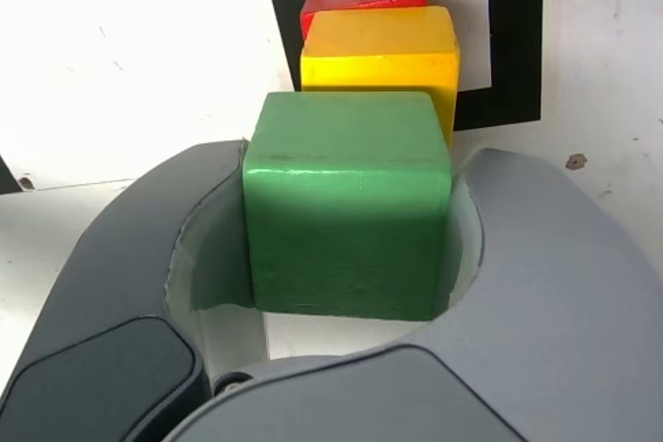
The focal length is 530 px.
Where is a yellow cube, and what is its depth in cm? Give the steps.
Position in the image: (369, 48)
Endpoints: (301, 58), (457, 77)
Size in pixels = √((457 − 301)² + (77 − 58)²) = 157 px
Real size ≈ 3.9 cm
Distance = focal length × real size ÷ size in pixels = 530 × 3.9 ÷ 157 = 13.2 cm
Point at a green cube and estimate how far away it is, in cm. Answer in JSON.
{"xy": [347, 171], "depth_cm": 9.8}
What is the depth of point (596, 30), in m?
0.191
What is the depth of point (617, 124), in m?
0.209
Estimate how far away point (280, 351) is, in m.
0.331
